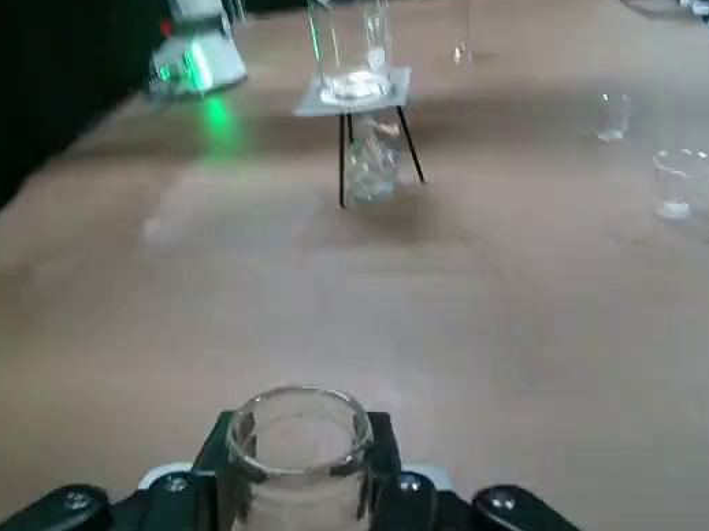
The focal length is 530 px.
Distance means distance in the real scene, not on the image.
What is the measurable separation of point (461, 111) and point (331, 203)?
0.31 meters

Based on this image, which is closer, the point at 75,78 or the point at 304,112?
the point at 304,112

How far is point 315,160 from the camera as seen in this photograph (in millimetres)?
785

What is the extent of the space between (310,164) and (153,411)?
1.444 ft

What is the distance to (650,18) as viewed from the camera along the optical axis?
1085mm

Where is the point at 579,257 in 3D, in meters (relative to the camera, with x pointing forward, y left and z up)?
(0.523, -0.219, 0.008)

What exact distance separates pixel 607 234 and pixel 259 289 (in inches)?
14.28

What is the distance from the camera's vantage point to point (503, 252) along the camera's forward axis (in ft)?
1.80

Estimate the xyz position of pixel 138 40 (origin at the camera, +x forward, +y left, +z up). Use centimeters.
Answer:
(119.4, 50.1, 52.4)

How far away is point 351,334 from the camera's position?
1.594 feet

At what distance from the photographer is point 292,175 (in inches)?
29.75

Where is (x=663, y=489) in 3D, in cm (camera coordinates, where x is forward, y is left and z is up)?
(33.8, -19.2, -13.9)

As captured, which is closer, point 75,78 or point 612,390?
point 612,390

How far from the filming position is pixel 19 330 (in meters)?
0.56

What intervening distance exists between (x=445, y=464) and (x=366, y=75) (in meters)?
0.41

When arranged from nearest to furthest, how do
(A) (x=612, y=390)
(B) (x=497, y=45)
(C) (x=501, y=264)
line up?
(A) (x=612, y=390) → (C) (x=501, y=264) → (B) (x=497, y=45)

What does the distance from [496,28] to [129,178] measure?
2.879 feet

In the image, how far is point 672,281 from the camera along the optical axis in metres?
0.48

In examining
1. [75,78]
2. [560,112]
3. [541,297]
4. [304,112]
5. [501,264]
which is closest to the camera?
[541,297]

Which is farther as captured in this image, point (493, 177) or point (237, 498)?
point (493, 177)

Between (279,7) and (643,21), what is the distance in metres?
1.09

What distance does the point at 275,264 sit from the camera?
1.932ft

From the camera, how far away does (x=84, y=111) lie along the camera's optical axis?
1.04 metres
